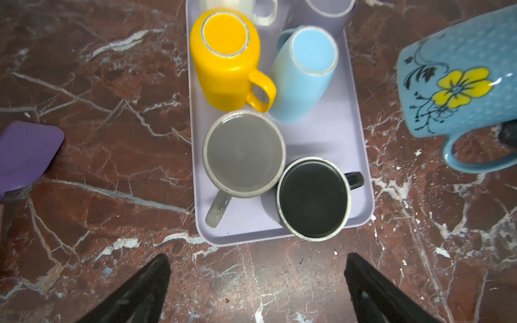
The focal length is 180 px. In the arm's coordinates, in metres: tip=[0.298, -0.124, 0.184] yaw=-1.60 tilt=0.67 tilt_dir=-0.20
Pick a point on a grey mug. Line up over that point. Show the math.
Grey mug: pixel (243, 152)
Spot straight below the gripper: (239, 223)
Gap right in the picture ≈ -0.003 m
Gap up in the picture ≈ 0.070 m
Picture right, in the arm's axes = (cos(yaw), sin(yaw)) = (cos(-1.60), sin(-1.60)) = (-0.029, -1.000)
Picture up, in the arm's axes = (-sin(yaw), cos(yaw)) = (1.000, -0.029)
Move = gap right · picture right + gap up · picture up = -0.003 · (-0.029, -1.000) + 0.070 · (1.000, -0.029) = (0.070, 0.001) m
New position = tip + move = (0.298, -0.124) + (0.070, 0.001) = (0.368, -0.123) m
Length of the move = √(0.070² + 0.001²) = 0.070 m
Lined up already (within 0.02 m)? 0.070 ≥ 0.02, so no
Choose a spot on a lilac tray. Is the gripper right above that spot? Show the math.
Lilac tray: pixel (330, 134)
Spot straight below the gripper: (239, 223)
Gap right in the picture ≈ 0.150 m
Gap up in the picture ≈ 0.129 m
Picture right, in the arm's axes = (cos(yaw), sin(yaw)) = (cos(-1.60), sin(-1.60)) = (-0.029, -1.000)
Picture up, in the arm's axes = (-sin(yaw), cos(yaw)) = (1.000, -0.029)
Move = gap right · picture right + gap up · picture up = 0.150 · (-0.029, -1.000) + 0.129 · (1.000, -0.029) = (0.125, -0.154) m
New position = tip + move = (0.298, -0.124) + (0.125, -0.154) = (0.423, -0.278) m
Length of the move = √(0.125² + (-0.154)²) = 0.198 m
Lined up (within 0.02 m)? 0.198 ≥ 0.02, so no
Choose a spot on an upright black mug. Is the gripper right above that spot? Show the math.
Upright black mug: pixel (313, 198)
Spot straight below the gripper: (239, 223)
Gap right in the picture ≈ 0.071 m
Gap up in the picture ≈ 0.031 m
Picture right, in the arm's axes = (cos(yaw), sin(yaw)) = (cos(-1.60), sin(-1.60)) = (-0.029, -1.000)
Picture up, in the arm's axes = (-sin(yaw), cos(yaw)) = (1.000, -0.029)
Move = gap right · picture right + gap up · picture up = 0.071 · (-0.029, -1.000) + 0.031 · (1.000, -0.029) = (0.029, -0.072) m
New position = tip + move = (0.298, -0.124) + (0.029, -0.072) = (0.327, -0.196) m
Length of the move = √(0.029² + (-0.072)²) = 0.078 m
Lined up (within 0.02 m)? 0.078 ≥ 0.02, so no
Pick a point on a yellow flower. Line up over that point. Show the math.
Yellow flower: pixel (459, 84)
Spot straight below the gripper: (239, 223)
Gap right in the picture ≈ 0.146 m
Gap up in the picture ≈ 0.105 m
Picture right, in the arm's axes = (cos(yaw), sin(yaw)) = (cos(-1.60), sin(-1.60)) = (-0.029, -1.000)
Picture up, in the arm's axes = (-sin(yaw), cos(yaw)) = (1.000, -0.029)
Move = gap right · picture right + gap up · picture up = 0.146 · (-0.029, -1.000) + 0.105 · (1.000, -0.029) = (0.101, -0.149) m
New position = tip + move = (0.298, -0.124) + (0.101, -0.149) = (0.399, -0.273) m
Length of the move = √(0.101² + (-0.149)²) = 0.180 m
Lined up already (within 0.02 m)? 0.180 ≥ 0.02, so no
